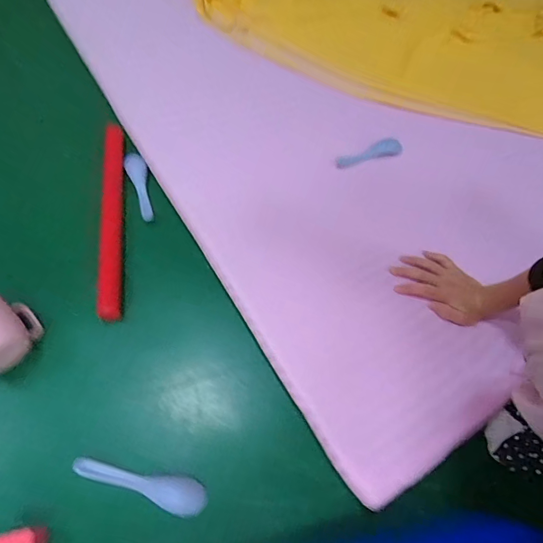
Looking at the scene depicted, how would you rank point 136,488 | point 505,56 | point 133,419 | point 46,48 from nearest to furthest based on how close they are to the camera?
point 136,488
point 133,419
point 46,48
point 505,56

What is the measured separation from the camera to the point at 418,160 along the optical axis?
71.6cm

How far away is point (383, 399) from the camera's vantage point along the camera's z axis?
0.466 meters

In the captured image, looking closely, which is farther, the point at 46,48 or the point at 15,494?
the point at 46,48

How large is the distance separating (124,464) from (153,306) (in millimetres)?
210

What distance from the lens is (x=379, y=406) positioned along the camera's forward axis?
46.0cm

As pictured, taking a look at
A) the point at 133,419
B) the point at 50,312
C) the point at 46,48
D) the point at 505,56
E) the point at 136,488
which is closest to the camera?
the point at 136,488

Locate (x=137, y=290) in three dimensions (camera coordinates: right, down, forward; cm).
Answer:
(-19.7, 2.9, 57.5)

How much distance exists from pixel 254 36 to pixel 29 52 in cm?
47.1

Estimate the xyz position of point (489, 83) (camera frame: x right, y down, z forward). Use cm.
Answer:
(72.5, -62.4, 124.2)

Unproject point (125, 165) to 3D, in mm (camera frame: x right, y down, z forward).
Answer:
(-244, -177, 667)

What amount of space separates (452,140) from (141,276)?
62.0cm

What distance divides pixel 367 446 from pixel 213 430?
191mm

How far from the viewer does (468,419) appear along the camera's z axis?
0.445 metres

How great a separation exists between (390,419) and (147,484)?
0.296 m

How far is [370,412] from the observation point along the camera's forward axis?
0.455m

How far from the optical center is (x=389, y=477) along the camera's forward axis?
0.411 m

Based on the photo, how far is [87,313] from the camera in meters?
0.556

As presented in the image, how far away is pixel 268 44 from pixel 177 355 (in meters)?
0.656

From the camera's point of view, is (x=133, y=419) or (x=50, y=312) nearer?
(x=133, y=419)

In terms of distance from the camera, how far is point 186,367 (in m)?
0.510

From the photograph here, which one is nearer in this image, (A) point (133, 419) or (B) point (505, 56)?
(A) point (133, 419)

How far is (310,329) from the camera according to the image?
51.9 centimetres
